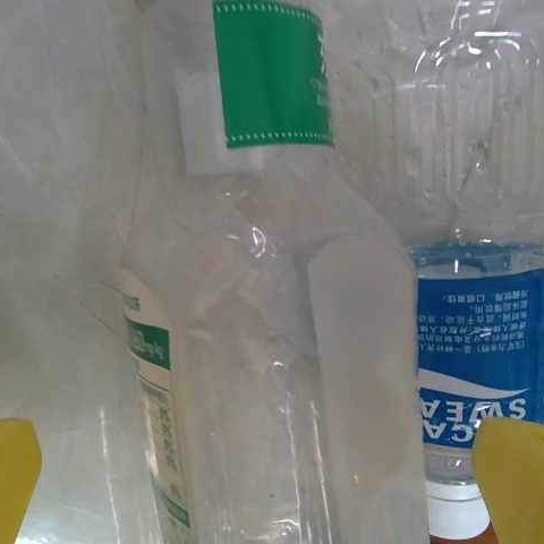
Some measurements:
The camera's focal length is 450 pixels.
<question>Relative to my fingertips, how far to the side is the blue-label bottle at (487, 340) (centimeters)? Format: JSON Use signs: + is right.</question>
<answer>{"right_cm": 5.7}</answer>
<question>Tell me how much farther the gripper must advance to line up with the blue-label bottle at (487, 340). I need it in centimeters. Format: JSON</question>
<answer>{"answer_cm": 2.2}</answer>
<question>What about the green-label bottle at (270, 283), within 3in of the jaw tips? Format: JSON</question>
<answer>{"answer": true}</answer>
